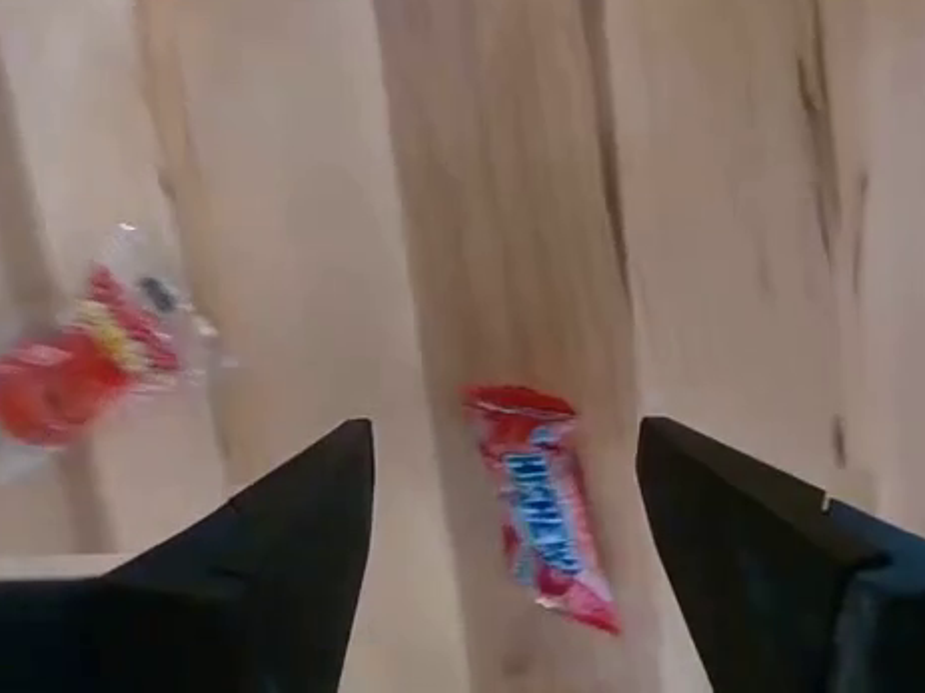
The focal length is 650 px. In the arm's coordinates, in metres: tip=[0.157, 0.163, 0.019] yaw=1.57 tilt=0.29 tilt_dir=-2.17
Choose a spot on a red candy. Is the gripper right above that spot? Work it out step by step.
Red candy: pixel (544, 504)
Spot straight below the gripper: (542, 398)
Error right in the picture ≈ 0.002 m
Error up in the picture ≈ -0.023 m
Picture right, in the arm's axes = (cos(yaw), sin(yaw)) = (cos(1.57), sin(1.57)) = (0.001, 1.000)
Picture up, in the arm's axes = (-sin(yaw), cos(yaw)) = (-1.000, 0.001)
Move = error right * picture right + error up * picture up = 0.002 * (0.001, 1.000) + (-0.023) * (-1.000, 0.001) = (0.023, 0.002) m
New position = tip + move = (0.157, 0.163) + (0.023, 0.002) = (0.180, 0.165) m
Length of the move = sqrt(0.023^2 + 0.002^2) = 0.023 m
Lined up (within 0.02 m)? 0.023 >= 0.02, so no
